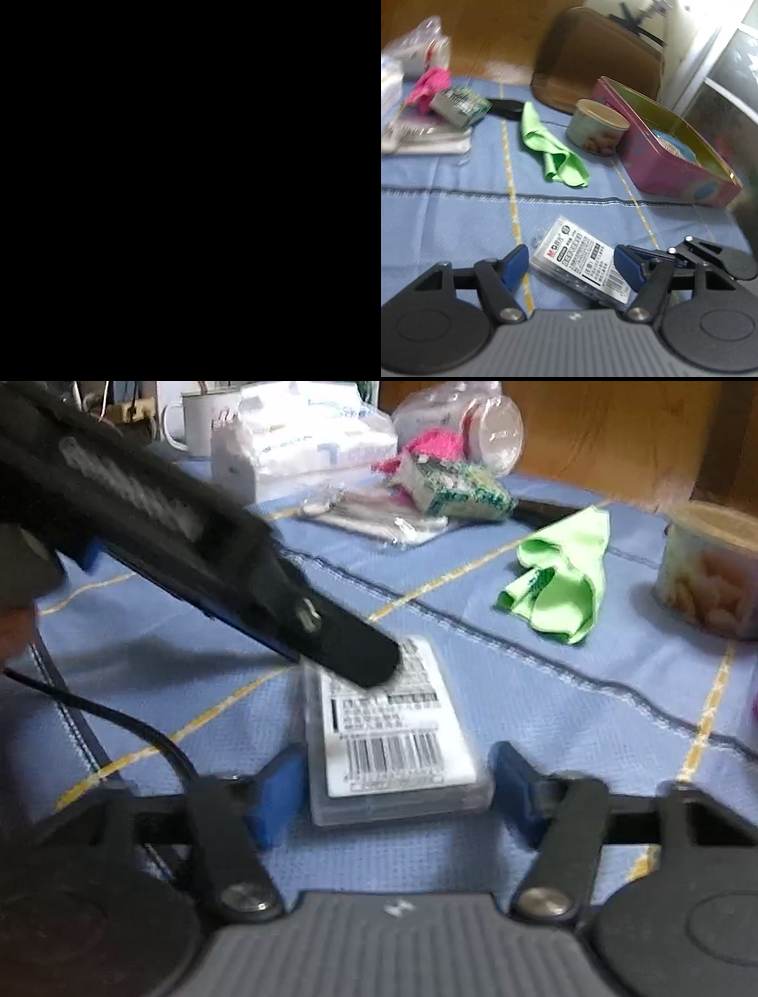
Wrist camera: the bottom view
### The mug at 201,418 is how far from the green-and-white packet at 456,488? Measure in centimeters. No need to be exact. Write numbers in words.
Thirty-eight centimetres

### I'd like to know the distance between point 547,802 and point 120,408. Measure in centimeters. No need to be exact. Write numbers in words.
Ninety-two centimetres

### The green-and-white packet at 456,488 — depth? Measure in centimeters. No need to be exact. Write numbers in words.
Thirty-two centimetres

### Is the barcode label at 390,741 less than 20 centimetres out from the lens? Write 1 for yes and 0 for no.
1

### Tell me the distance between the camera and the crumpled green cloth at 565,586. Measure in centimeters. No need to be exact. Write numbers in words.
Twenty-four centimetres

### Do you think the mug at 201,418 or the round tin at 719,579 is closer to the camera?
The round tin

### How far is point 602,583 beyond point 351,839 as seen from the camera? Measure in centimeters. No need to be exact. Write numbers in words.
Twelve centimetres

